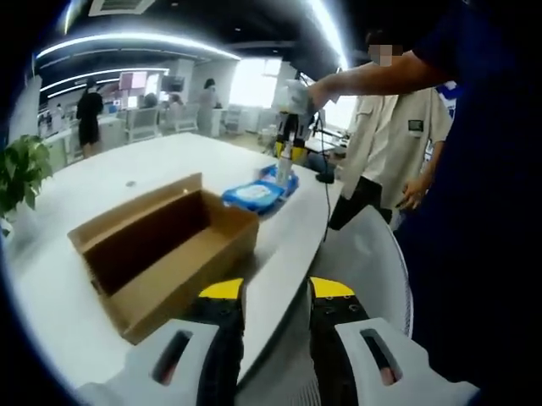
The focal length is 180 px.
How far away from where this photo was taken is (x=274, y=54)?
3816mm

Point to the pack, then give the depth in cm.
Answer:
[252,194], 47.8 cm

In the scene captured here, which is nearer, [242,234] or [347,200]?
[242,234]

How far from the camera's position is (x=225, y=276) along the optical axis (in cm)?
28.2

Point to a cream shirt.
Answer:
[386, 144]

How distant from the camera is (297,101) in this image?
1.057 ft

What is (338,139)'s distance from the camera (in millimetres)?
2112

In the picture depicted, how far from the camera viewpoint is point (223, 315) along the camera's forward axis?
67 millimetres

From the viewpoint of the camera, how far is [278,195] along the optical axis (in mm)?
514

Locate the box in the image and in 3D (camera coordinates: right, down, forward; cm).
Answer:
(181, 274), at (-17.0, 13.0, 26.5)

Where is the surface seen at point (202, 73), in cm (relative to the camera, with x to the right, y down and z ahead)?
(-249.3, -428.2, 443.1)

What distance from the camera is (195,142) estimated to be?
0.968 meters

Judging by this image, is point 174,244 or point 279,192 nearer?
point 174,244

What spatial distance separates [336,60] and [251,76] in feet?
14.482

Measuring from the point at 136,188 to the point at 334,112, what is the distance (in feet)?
15.094

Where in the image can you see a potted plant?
(22, 169)

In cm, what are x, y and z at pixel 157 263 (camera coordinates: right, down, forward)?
(-22.6, 11.6, 26.4)

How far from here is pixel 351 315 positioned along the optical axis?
0.215ft

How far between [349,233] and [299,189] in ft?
1.142

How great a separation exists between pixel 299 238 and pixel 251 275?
16.2cm
